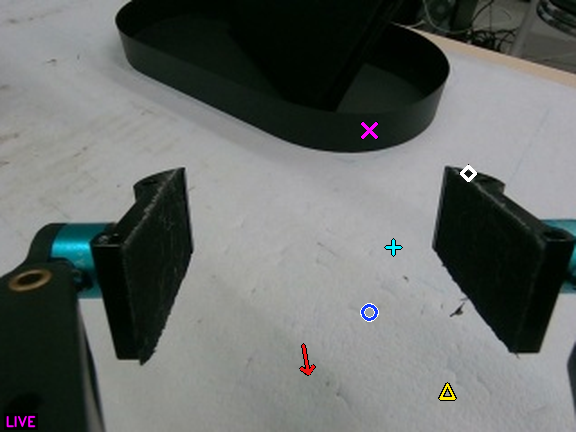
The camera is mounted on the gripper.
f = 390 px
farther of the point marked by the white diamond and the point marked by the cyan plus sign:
The point marked by the cyan plus sign
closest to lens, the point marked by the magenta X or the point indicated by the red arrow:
The point indicated by the red arrow
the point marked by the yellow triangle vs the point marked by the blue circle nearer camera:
The point marked by the yellow triangle
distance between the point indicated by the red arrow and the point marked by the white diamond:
10.1 cm
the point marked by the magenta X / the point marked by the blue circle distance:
12.0 cm
